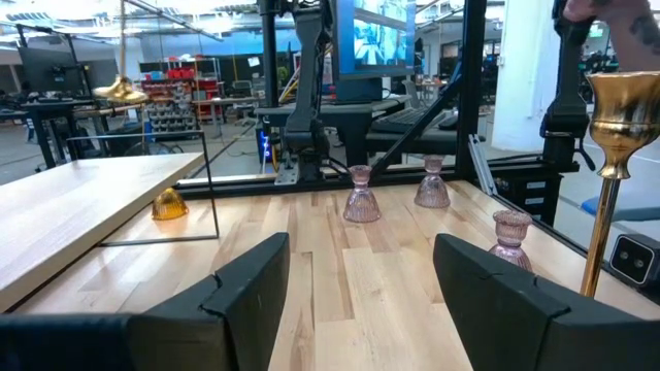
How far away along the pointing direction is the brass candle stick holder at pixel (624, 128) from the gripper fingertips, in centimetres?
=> 4.2 cm along the approach axis.
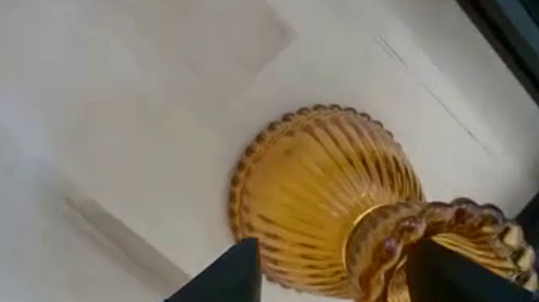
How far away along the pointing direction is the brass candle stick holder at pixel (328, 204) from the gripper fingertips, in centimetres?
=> 4.2 cm along the approach axis.
